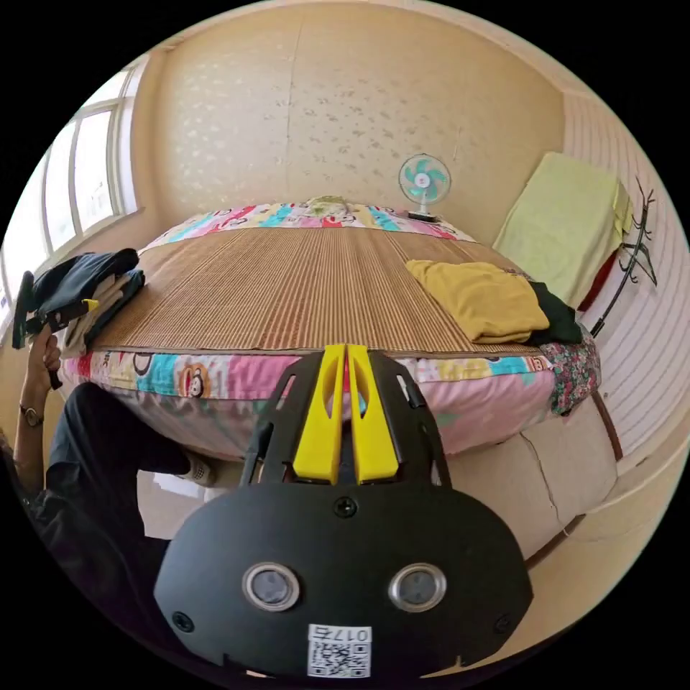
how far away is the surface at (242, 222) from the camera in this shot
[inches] About 34.9 inches.
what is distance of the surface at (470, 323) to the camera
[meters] About 0.334 meters.
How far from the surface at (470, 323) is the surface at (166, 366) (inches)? About 21.3 inches.
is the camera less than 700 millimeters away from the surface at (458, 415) Yes.
